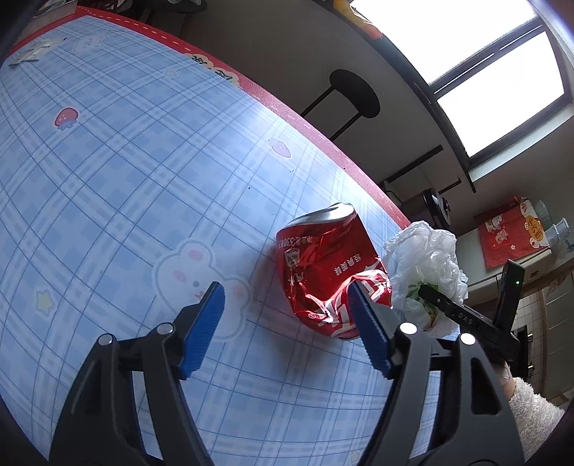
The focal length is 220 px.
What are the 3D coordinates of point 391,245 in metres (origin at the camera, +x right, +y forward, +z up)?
(0.134, 0.264, -0.019)

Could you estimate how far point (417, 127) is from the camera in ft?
3.031

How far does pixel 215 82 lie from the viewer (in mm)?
214

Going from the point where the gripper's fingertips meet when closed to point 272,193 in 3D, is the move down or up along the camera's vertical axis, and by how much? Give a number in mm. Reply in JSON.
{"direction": "up", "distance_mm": 68}

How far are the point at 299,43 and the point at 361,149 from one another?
66.5 centimetres

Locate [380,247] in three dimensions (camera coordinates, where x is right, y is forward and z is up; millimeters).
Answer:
(123, 275, -23)

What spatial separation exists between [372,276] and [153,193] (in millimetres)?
178

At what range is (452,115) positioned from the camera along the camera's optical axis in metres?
0.930

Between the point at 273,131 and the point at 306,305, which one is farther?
the point at 273,131

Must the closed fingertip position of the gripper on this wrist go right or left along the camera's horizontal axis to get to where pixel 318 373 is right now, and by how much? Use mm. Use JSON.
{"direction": "right", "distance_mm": 25}

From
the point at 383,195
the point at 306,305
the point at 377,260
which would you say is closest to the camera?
the point at 306,305

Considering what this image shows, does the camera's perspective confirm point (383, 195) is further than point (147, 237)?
Yes

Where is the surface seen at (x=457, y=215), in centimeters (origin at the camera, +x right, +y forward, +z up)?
(134.4, 136.9, 11.6)

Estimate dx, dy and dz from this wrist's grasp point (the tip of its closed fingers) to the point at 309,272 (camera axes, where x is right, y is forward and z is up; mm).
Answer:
(15, 21, 5)

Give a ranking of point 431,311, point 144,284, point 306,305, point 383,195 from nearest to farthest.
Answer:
point 144,284 → point 306,305 → point 431,311 → point 383,195

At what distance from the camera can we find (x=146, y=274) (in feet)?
0.360

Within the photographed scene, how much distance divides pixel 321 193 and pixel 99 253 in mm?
217

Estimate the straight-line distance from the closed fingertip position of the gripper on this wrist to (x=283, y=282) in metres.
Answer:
0.015

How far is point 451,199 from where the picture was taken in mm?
1271

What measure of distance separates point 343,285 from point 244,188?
0.112 metres

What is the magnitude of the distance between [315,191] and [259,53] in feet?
2.981

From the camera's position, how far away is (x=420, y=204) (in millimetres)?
1021

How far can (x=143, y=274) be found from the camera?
10.8 cm

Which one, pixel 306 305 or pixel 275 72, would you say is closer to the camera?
pixel 306 305

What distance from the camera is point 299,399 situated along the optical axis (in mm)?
130

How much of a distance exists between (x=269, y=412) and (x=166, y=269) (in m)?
0.119

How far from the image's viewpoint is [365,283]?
0.161 metres
